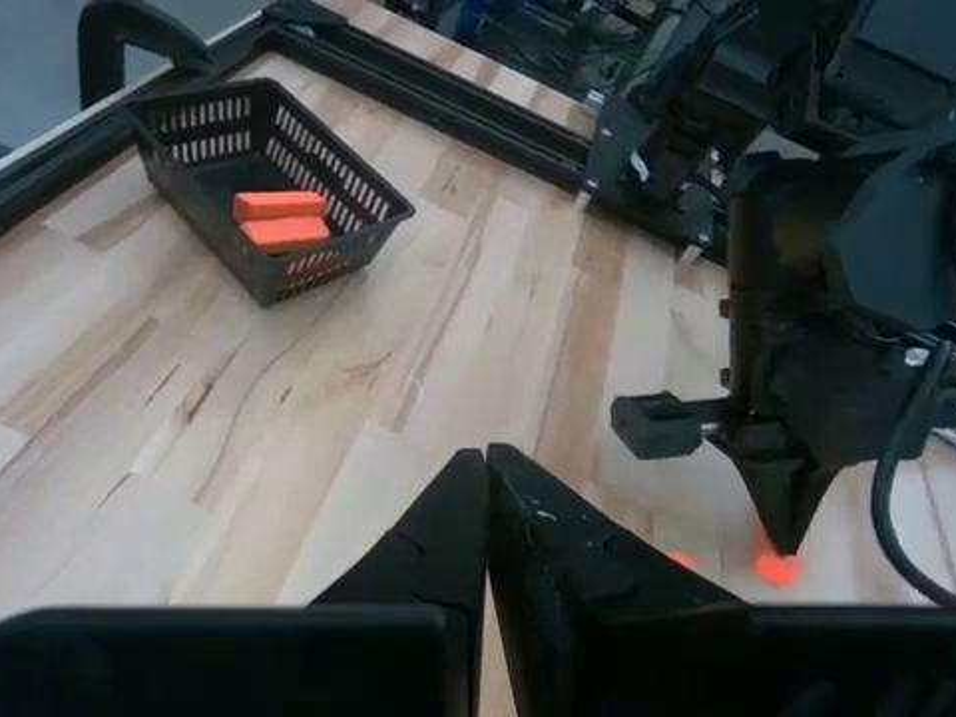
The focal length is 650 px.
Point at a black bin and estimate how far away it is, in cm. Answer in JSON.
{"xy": [230, 138], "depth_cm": 44.8}
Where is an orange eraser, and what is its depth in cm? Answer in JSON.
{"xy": [259, 206], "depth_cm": 40.4}
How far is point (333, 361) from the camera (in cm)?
37.6
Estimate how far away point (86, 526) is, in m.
0.276
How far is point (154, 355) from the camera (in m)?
0.341
